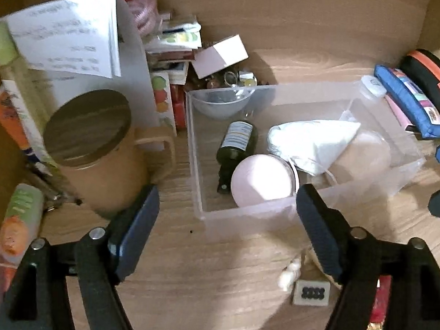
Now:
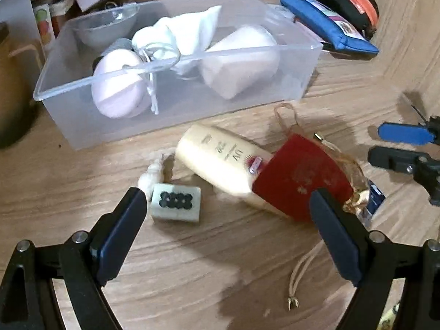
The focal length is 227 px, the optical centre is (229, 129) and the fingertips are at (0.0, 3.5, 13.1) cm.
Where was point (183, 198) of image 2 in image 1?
[318, 291]
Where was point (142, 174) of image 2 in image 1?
[284, 270]
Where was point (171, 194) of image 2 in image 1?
[310, 289]
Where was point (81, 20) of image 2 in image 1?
[201, 92]
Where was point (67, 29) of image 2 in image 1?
[191, 105]
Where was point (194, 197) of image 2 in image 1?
[326, 289]
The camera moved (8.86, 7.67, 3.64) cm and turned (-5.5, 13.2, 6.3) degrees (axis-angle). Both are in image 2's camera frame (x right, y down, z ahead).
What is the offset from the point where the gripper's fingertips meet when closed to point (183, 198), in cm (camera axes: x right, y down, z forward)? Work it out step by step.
Same point in image 1: (318, 291)
Lens distortion: too large to triangulate
Estimated depth ≈ 14.9 cm
Right of the camera ≈ -3.2 cm
Down from the camera ≈ 4.7 cm
From the fingertips = (right, down, depth) - fingertips = (-3.2, 4.7, 14.9) - (0.0, 3.5, 13.1) = (-3.2, 1.2, 1.8) cm
Would closing now pinch that exact spot? maybe
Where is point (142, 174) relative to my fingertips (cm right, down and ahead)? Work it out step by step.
Same point in image 1: (284, 270)
Lens distortion: too large to triangulate
Estimated depth ≈ 16.2 cm
Right of the camera ≈ -6.7 cm
Down from the camera ≈ 3.5 cm
From the fingertips = (right, down, depth) - fingertips = (-6.7, 3.5, 16.2) - (0.0, 3.5, 13.1) = (-6.7, 0.0, 3.1) cm
Would closing now pinch that exact spot? no
